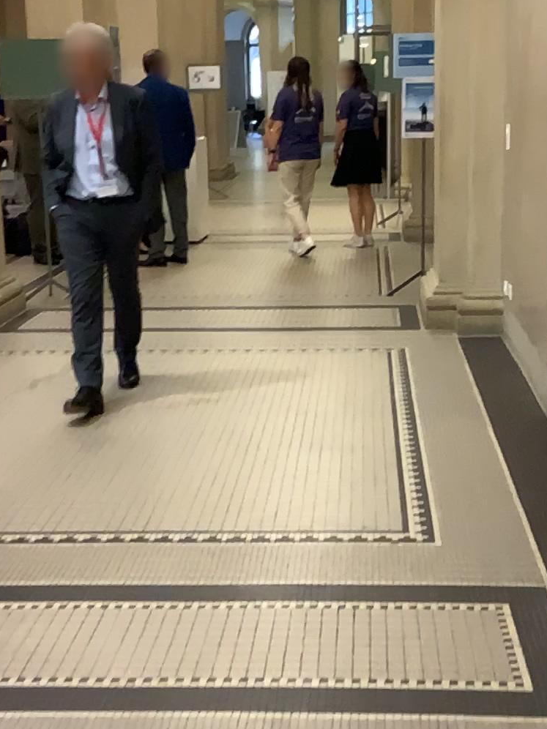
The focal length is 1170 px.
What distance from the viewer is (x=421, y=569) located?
3.57 meters

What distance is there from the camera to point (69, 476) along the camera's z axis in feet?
14.8

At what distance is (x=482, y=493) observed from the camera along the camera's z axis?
418cm

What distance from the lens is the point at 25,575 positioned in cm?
360

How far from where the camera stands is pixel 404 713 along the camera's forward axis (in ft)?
9.12

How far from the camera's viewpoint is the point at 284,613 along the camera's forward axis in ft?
10.9

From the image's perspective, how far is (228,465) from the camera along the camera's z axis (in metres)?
4.60

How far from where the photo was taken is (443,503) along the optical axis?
4093mm
